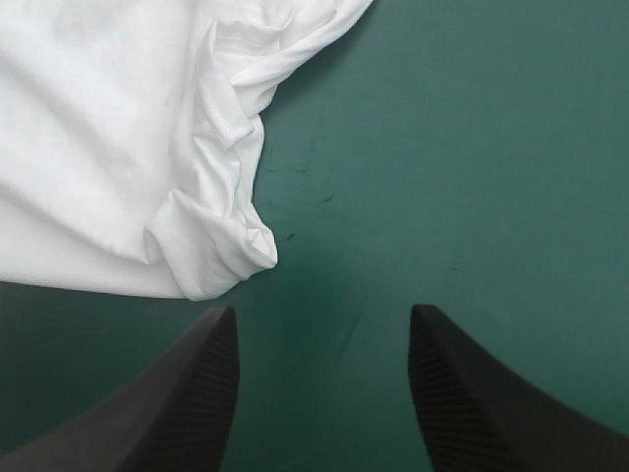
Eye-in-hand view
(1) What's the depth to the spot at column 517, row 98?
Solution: about 12.1 inches
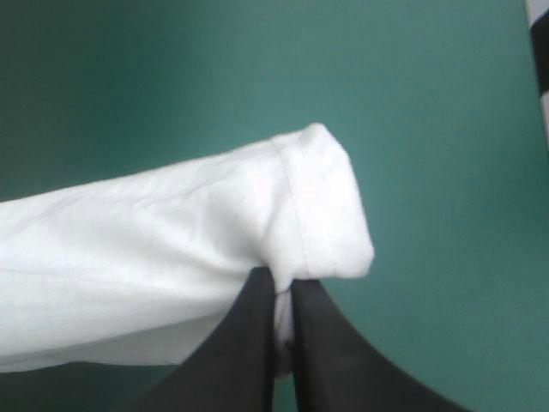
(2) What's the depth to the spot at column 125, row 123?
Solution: about 17.8 inches
